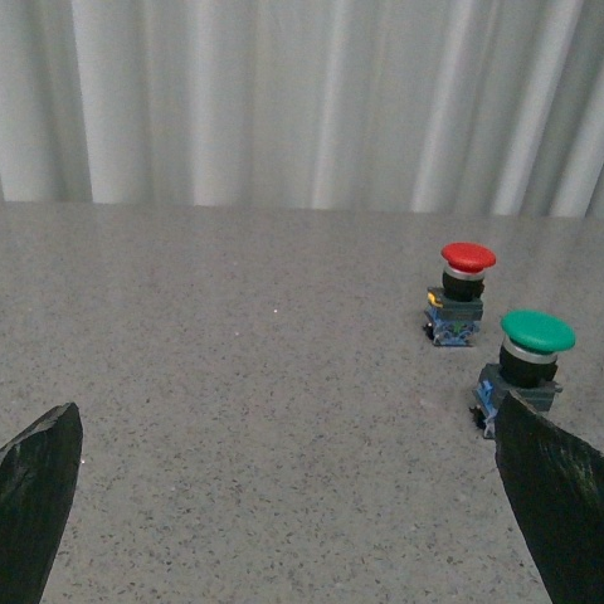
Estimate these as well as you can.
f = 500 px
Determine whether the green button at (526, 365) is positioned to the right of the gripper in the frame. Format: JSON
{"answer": true}

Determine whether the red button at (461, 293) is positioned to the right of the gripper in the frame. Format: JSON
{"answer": true}

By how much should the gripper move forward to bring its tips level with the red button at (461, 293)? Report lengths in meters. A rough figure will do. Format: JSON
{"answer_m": 0.25}

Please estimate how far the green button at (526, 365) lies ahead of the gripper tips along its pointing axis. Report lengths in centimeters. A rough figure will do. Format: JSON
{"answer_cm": 15}

